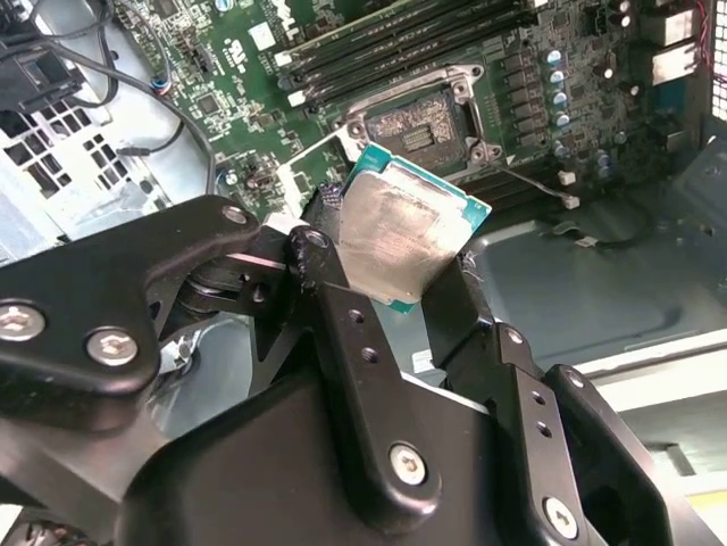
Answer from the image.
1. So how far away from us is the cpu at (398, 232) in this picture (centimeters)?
14.3 cm
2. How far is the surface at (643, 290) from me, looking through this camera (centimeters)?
25.5 cm
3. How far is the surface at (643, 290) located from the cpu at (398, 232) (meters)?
0.189 m
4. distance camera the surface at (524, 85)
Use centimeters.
28.3 cm
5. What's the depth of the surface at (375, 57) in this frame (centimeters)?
27.5 cm
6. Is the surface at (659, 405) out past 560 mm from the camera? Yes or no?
no
